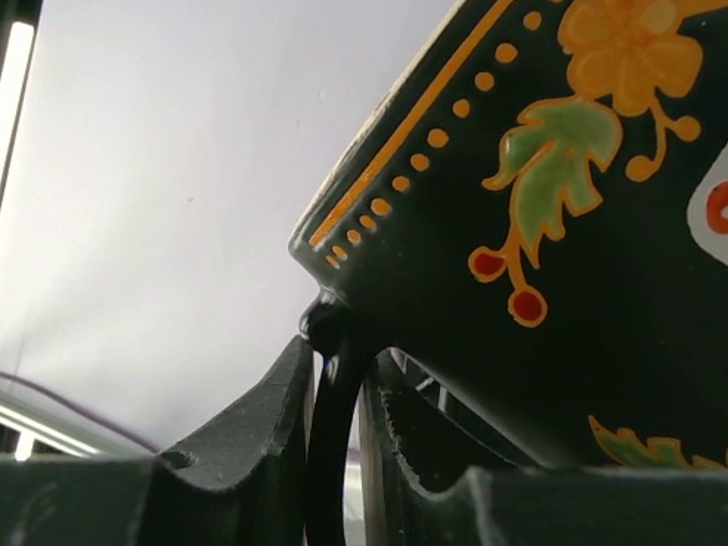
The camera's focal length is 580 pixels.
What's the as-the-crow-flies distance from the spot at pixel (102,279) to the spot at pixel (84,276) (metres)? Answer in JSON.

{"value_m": 0.029}

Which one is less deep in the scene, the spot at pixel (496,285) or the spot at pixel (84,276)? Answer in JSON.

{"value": "spot at pixel (496,285)"}

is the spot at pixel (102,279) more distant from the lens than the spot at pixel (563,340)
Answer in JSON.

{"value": true}

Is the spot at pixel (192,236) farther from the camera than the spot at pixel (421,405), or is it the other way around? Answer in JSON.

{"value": "spot at pixel (192,236)"}

